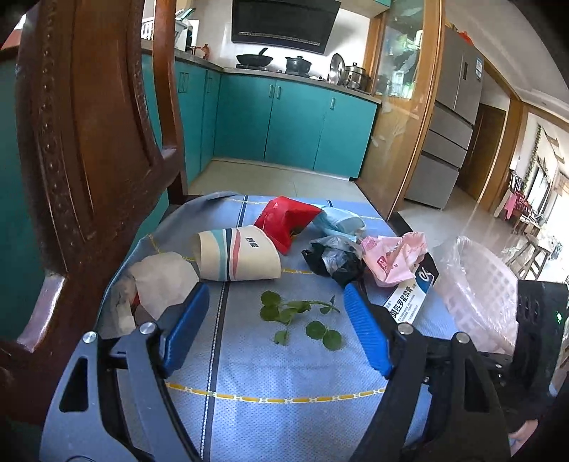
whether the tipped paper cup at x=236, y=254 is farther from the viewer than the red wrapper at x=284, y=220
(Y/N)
N.
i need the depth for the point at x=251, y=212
Roughly 0.368 meters.
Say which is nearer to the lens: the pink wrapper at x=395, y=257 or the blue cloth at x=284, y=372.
The blue cloth, it seems.
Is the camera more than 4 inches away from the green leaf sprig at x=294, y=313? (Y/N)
Y.
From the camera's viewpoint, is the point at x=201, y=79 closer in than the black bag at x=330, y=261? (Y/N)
N.
